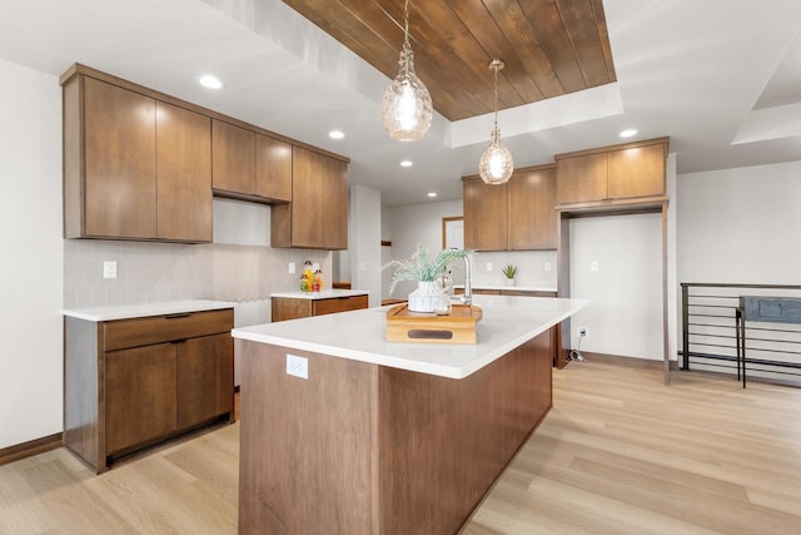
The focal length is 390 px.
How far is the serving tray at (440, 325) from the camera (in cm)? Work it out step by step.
Edge pixels: (385, 318), (481, 318)
Physical size ≈ 32.4 cm
Size in pixels = 481 − 385 = 96 px
Depth = focal length × physical size ÷ size in pixels = 390 × 32.4 ÷ 96 = 131.6 cm
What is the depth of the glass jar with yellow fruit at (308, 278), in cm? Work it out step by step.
Edge pixels: (308, 260), (305, 291)
Physical size ≈ 32.6 cm
Size in pixels = √((308 − 305)² + (291 − 260)²) = 31 px
Depth = focal length × physical size ÷ size in pixels = 390 × 32.6 ÷ 31 = 410.1 cm
